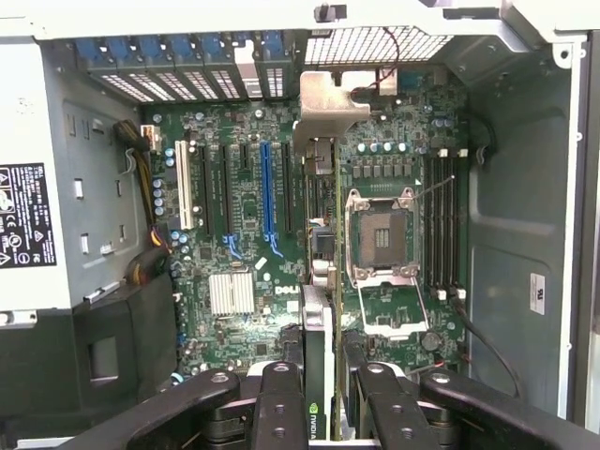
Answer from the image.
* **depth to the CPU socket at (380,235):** 377 mm.
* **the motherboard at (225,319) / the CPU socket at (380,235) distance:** 181 mm.
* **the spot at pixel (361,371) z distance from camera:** 109 mm.
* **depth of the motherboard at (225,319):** 381 mm.
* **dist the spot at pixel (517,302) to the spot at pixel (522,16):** 214 mm.
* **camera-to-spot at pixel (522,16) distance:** 223 mm.
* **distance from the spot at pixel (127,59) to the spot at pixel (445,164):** 296 mm.
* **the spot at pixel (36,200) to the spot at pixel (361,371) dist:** 223 mm.
